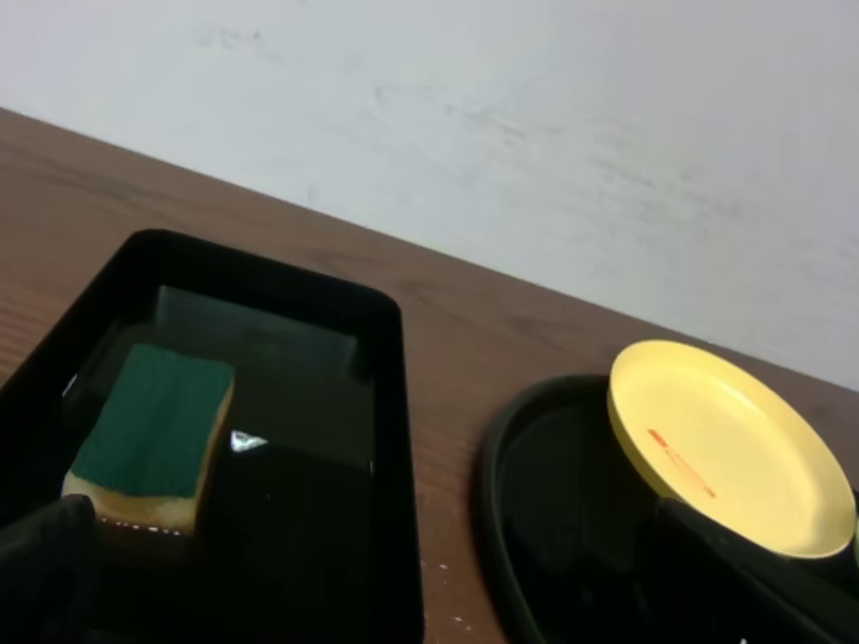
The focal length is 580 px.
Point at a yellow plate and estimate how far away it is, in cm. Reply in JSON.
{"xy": [725, 449], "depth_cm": 43.7}
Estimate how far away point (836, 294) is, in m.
0.621
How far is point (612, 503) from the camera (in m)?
0.369
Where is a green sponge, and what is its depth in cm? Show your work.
Position in the image: (140, 466)
Endpoints: (96, 420), (209, 454)
Size in pixels = √((209 - 96)² + (454 - 420)²) = 118 px
Physical size ≈ 5.4 cm
Depth = focal length · physical size / size in pixels = 580 · 5.4 / 118 = 26.5 cm
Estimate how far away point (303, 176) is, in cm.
59.7
